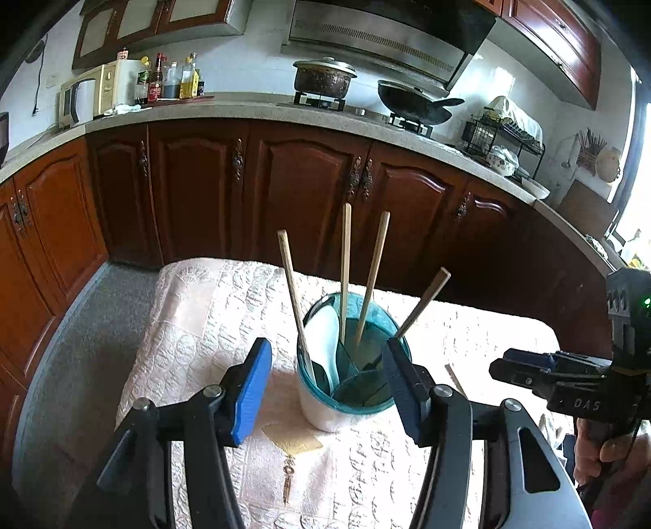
(1) Is it the surface at (394, 430) or the surface at (498, 206) that's farther from the camera? Answer in JSON.
Solution: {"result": "surface at (498, 206)"}
(2) How far back is the surface at (249, 324) relative to the teal-rimmed utensil holder located at (326, 415), as seen by the camera? (in cm) A rough figure will do. Answer in JSON.
Solution: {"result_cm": 13}
(3) Find the distance between the surface at (164, 373) and the camera. (in cm) A rough figure will do. Answer in JSON.
Solution: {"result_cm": 27}
